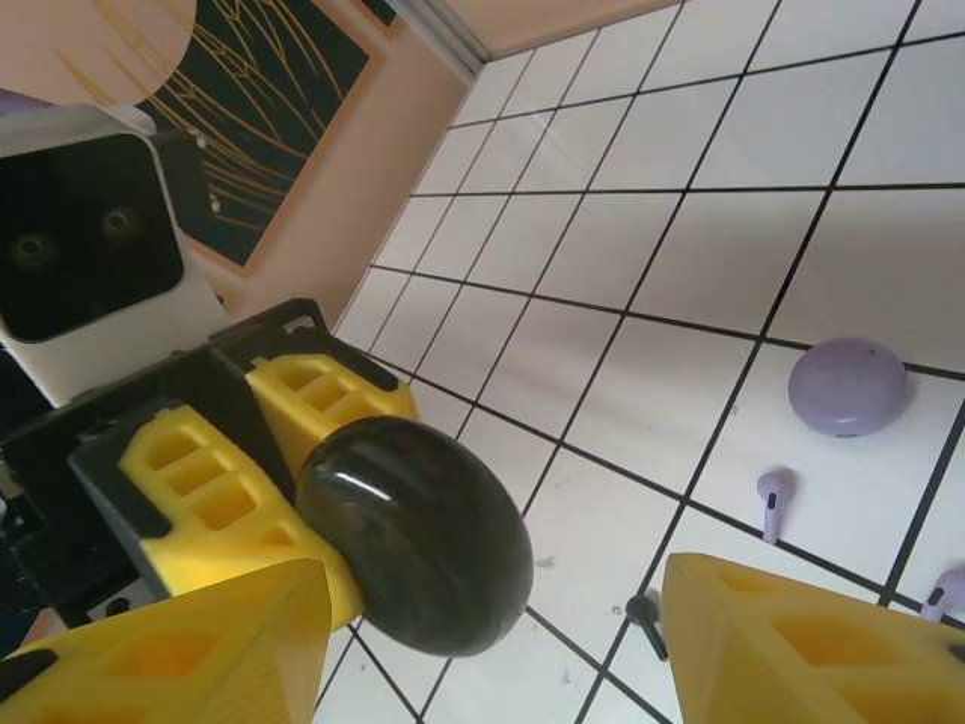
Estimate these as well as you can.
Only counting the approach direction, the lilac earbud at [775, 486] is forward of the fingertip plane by 165 mm.
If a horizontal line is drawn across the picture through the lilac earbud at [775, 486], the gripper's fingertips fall below it.
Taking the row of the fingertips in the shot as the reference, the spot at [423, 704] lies below it.
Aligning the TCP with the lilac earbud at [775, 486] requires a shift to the right.
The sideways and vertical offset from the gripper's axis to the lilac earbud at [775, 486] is 140 mm right and 108 mm down.
